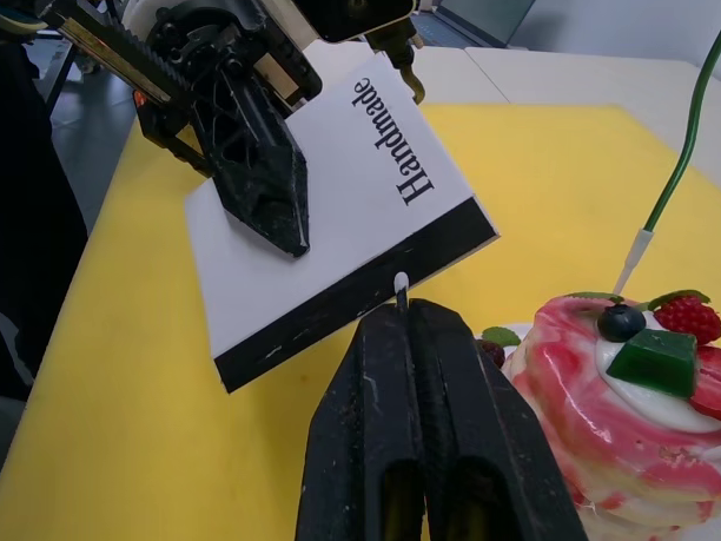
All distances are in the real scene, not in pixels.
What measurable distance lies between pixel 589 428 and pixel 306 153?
0.124 meters

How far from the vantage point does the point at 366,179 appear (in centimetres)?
12.1

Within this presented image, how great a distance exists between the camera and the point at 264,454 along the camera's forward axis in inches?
7.11

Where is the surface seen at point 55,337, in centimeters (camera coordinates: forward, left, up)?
(20.8, 13.8, -3.0)

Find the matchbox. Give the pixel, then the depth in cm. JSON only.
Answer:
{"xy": [344, 212], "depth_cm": 12.0}

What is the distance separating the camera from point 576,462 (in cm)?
15.1

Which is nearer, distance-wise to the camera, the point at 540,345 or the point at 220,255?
the point at 220,255

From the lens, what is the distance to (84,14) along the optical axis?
0.379 ft

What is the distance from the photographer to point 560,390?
0.159 meters

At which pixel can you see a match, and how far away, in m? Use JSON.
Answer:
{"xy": [399, 288], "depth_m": 0.104}

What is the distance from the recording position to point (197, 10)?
0.147 metres

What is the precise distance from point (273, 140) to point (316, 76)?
4.9 cm

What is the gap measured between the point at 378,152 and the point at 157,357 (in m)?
0.144

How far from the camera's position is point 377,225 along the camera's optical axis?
0.375ft

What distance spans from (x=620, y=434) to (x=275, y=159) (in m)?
0.135

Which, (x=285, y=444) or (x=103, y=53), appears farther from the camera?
(x=285, y=444)

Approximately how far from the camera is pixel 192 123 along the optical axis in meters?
0.145

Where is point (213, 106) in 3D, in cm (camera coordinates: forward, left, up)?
(13.8, 4.4, 4.9)
